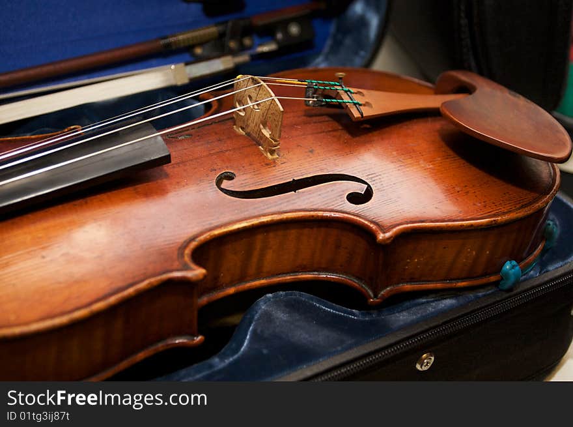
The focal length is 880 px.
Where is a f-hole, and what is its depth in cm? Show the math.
Location: (295, 186)
Edges: (215, 184), (371, 188)
Apparent span = sqrt((371 - 215)**2 + (188 - 184)**2) = 156 px
Physical span ~ 6.3 cm
Depth = focal length * physical span / apparent span = 880 * 6.3 / 156 = 35.5 cm
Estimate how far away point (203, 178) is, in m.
0.345
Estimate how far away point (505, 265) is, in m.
0.369
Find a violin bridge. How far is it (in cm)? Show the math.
Location: (258, 114)
Edges: (244, 75), (274, 158)
Apparent span = sqrt((274 - 244)**2 + (158 - 75)**2) = 88 px
Physical span ~ 3.7 cm
Depth = focal length * physical span / apparent span = 880 * 3.7 / 88 = 37.0 cm
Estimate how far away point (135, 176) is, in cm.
33.9
